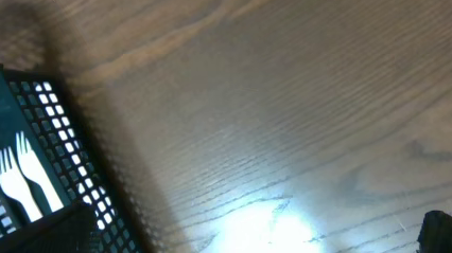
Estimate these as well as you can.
Horizontally in the frame, is the hand to the right or left of the fork at (x=12, y=181)?
Options: right | left
=> right
Would the fingertips undershoot the level of the fork at (x=12, y=181) were the gripper moved 30 centimetres forward along its axis?
Options: Yes | No
=> No
